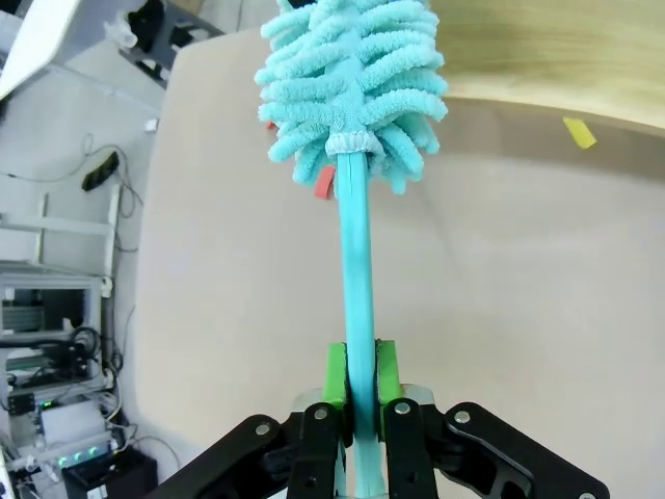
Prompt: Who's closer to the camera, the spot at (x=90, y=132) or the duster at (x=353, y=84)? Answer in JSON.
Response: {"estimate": "duster at (x=353, y=84)"}

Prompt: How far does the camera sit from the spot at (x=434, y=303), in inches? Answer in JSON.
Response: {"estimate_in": 14.6}

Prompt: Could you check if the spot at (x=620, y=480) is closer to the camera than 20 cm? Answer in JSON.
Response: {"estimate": false}

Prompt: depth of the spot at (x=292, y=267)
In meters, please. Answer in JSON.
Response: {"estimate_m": 0.427}

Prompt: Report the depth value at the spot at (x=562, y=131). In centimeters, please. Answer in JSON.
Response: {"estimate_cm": 33.0}

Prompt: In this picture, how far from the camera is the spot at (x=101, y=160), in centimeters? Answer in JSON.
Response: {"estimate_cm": 189.6}

